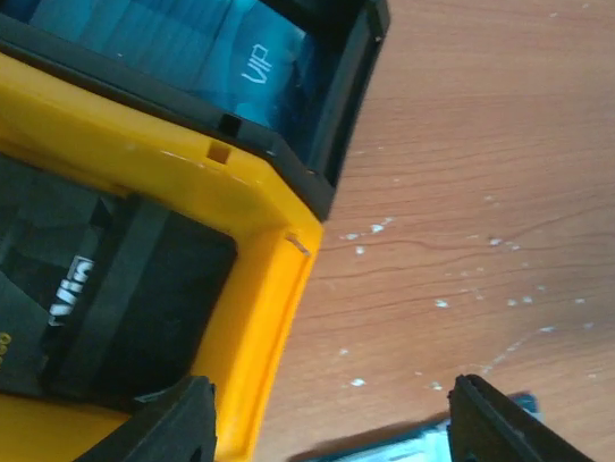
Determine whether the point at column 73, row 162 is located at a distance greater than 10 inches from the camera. nope
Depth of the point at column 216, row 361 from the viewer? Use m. about 0.188 meters
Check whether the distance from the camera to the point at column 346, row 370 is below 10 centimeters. nope
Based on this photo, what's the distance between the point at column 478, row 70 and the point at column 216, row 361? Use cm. about 24.5 centimeters
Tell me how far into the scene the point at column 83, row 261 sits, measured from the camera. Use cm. about 19.4 centimeters
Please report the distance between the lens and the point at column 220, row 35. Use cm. about 23.2 centimeters
